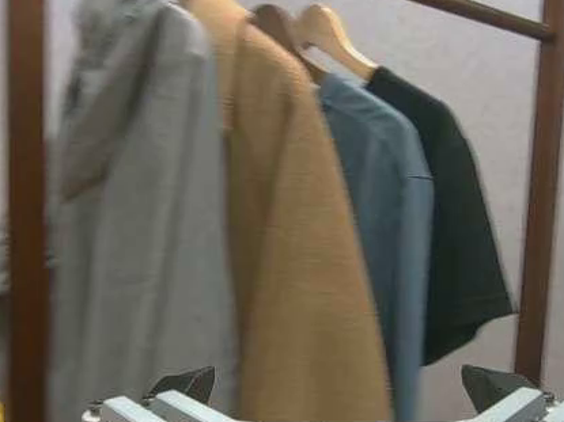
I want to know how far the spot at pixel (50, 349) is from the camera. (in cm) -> 42 cm
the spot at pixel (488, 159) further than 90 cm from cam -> yes
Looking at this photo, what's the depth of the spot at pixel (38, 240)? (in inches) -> 17 in
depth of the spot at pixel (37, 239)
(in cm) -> 43 cm
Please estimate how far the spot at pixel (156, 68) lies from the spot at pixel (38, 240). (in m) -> 0.17 m
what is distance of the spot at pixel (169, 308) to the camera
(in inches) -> 15 in
